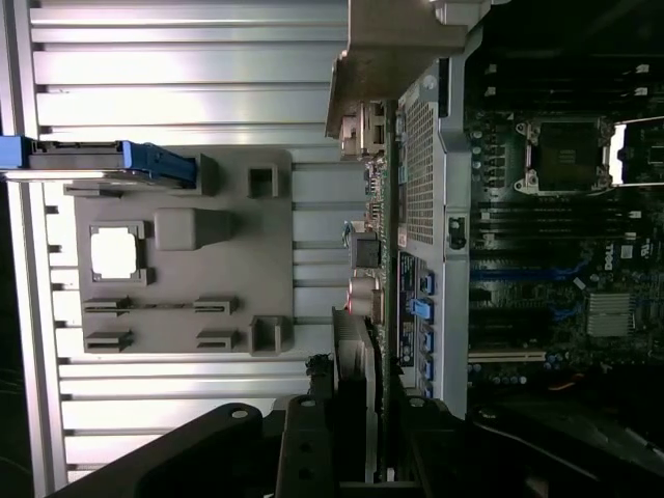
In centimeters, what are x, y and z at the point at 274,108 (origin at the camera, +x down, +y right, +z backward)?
(-14.6, -5.7, -40.8)

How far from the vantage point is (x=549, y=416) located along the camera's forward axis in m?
0.370

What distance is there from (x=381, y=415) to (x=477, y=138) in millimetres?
341

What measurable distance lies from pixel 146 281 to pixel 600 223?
1.499ft

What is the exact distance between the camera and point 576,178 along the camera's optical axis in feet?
1.310

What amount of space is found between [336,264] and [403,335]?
0.100m

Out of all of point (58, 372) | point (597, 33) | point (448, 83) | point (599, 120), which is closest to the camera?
point (448, 83)

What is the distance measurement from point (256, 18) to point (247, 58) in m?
0.040

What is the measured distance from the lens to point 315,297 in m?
0.428

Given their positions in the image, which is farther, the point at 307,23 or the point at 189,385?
the point at 189,385

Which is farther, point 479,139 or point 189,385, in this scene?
point 189,385

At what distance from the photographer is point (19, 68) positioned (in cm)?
40.4

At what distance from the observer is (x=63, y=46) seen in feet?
1.322

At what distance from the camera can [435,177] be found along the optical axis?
272 millimetres

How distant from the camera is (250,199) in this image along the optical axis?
0.412m

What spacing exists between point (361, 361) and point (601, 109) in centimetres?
40.6

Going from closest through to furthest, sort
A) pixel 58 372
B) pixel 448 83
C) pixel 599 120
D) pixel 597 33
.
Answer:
pixel 448 83 < pixel 597 33 < pixel 599 120 < pixel 58 372

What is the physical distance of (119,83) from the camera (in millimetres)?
406

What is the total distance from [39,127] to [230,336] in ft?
0.946

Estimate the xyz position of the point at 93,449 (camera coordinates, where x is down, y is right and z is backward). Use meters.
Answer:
(0.215, -0.260, -0.443)

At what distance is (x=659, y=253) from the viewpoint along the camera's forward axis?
1.347 feet

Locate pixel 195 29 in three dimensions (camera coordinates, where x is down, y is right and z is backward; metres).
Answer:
(-0.222, -0.134, -0.400)

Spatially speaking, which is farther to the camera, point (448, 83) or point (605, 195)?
point (605, 195)
